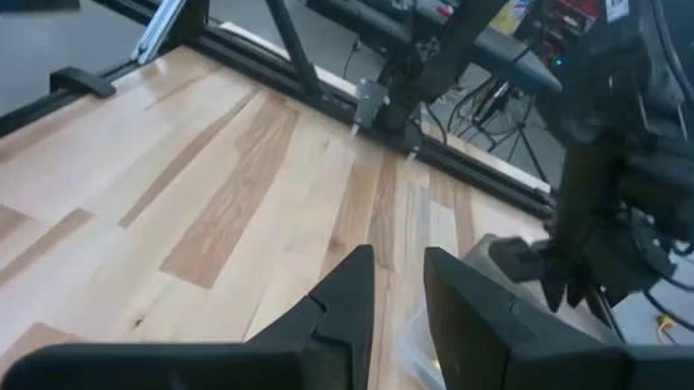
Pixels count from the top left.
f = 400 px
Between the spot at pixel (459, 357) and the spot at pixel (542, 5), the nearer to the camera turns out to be the spot at pixel (459, 357).
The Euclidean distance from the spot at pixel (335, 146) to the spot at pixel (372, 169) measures 0.066 m.
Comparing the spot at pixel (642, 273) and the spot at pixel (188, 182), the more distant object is the spot at pixel (188, 182).
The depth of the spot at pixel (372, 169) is 0.610 m.
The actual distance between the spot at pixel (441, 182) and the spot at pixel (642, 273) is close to 0.360 m.
